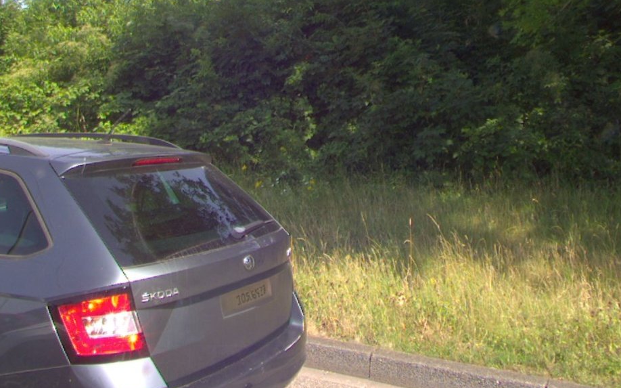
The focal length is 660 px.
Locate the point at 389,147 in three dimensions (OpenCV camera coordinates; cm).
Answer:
(120, -70, 1035)

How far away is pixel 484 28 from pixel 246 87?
14.4 ft

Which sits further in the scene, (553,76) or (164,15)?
(164,15)

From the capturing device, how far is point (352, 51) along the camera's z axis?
12.4 m

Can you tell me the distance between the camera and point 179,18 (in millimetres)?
12338

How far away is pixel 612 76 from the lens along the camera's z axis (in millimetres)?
11265

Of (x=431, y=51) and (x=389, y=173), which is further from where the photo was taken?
(x=431, y=51)

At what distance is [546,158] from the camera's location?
986 cm

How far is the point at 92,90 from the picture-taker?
12.6 m

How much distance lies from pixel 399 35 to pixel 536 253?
7176mm

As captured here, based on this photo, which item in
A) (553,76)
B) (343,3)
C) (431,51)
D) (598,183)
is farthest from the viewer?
(343,3)

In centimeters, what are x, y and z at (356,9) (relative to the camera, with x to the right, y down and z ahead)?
(88, -344, 1272)

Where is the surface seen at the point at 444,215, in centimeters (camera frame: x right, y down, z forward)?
(147, 22, 768)

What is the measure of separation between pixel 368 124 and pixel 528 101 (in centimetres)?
266

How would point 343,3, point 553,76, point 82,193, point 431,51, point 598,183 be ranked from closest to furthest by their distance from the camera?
point 82,193
point 598,183
point 553,76
point 431,51
point 343,3

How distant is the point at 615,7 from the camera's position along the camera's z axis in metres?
12.6

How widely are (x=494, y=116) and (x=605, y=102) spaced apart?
1739mm

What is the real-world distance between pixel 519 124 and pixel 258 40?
448 cm

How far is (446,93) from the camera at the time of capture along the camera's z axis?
1002cm

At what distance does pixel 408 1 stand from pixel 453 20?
1.00m

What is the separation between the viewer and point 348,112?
11.2 meters

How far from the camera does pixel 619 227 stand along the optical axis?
789 cm
